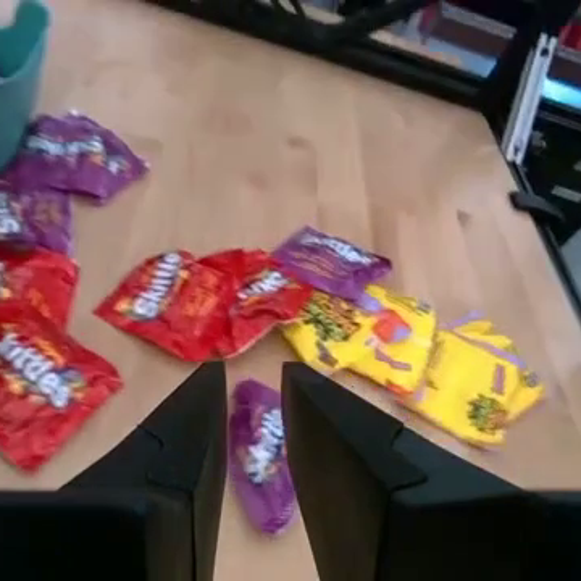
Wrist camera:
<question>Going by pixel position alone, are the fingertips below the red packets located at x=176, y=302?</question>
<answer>Yes.</answer>
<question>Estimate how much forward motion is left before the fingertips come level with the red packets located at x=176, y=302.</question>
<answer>19.8 cm.</answer>
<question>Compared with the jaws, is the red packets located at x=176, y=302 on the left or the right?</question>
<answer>Left.</answer>
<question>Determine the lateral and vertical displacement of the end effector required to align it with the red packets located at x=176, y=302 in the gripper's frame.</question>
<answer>3.3 cm to the left, 5.5 cm down.</answer>
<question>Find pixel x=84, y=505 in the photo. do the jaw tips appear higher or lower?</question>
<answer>Higher.</answer>
